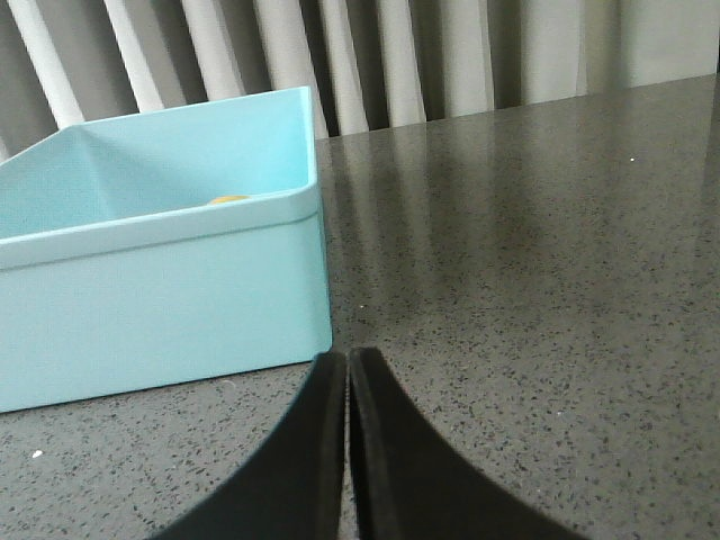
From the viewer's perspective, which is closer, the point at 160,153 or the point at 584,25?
the point at 160,153

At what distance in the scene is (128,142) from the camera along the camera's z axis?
21.17 inches

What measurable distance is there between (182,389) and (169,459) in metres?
0.048

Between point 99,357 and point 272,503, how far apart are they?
0.260 metres

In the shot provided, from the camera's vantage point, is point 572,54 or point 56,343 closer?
point 56,343

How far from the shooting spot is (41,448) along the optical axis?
28.3 cm

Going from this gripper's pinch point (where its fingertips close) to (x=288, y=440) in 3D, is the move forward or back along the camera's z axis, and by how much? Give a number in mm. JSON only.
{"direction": "back", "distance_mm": 37}

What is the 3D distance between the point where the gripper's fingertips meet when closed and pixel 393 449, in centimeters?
4.1

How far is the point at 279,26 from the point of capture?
697 millimetres

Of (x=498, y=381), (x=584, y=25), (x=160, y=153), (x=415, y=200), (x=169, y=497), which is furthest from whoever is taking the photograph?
(x=584, y=25)

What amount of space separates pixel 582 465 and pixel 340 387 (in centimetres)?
17.2

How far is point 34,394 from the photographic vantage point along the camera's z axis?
301 mm

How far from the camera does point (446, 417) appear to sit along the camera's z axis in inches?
10.16

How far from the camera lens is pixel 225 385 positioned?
30.3cm

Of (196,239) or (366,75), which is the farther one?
(366,75)

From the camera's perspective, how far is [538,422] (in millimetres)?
248

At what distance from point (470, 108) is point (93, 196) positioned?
481mm

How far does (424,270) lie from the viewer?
38.3 cm

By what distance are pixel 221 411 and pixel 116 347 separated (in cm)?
6.3

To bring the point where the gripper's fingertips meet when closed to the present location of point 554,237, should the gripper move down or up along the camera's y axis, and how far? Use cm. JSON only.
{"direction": "up", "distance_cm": 4.0}

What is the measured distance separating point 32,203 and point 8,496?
0.835ft

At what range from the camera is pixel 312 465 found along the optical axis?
72mm

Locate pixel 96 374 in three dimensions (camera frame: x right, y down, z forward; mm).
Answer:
(-140, 67, 296)

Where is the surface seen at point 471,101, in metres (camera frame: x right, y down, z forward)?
(0.150, -0.196, 0.750)

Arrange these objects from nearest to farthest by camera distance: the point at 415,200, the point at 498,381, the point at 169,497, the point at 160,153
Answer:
the point at 169,497 < the point at 498,381 < the point at 415,200 < the point at 160,153

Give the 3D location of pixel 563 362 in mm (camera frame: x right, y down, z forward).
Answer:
(101, 58, 279)

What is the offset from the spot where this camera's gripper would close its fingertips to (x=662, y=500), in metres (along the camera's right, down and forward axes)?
(0.112, 0.060, 0.091)
